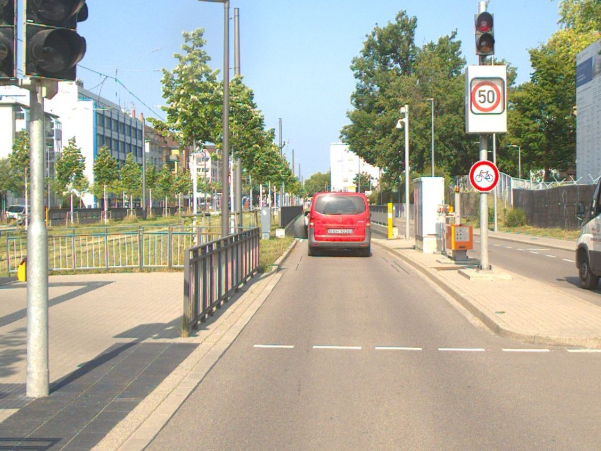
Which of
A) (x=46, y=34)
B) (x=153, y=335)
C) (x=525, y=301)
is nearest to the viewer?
(x=46, y=34)

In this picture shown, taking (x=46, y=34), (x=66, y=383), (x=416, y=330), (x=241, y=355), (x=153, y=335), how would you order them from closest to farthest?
(x=46, y=34), (x=66, y=383), (x=241, y=355), (x=153, y=335), (x=416, y=330)

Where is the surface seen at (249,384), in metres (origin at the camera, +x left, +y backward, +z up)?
(0.43, -7.33, -1.28)

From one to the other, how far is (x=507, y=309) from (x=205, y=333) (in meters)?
4.26

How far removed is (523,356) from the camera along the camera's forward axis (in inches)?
338

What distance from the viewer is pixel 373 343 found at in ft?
31.1

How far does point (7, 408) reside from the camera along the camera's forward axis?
6.47 metres

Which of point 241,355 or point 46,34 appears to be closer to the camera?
point 46,34

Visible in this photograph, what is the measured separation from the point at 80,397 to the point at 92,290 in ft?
26.5

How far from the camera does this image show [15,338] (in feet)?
31.7

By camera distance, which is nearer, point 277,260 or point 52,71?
point 52,71

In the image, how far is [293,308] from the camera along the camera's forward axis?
1261 cm

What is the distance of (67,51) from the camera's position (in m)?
6.49

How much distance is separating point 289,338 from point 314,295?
4537 mm

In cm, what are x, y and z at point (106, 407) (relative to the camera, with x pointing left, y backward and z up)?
(144, -654, -129)

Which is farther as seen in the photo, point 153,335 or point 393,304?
point 393,304

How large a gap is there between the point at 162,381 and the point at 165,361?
0.98 metres

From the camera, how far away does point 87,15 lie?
7100 millimetres

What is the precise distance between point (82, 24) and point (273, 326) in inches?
203

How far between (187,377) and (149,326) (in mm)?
3142

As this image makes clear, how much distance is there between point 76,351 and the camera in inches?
346

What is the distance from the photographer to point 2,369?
797cm

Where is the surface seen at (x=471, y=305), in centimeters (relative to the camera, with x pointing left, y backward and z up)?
(-253, -1262, -113)
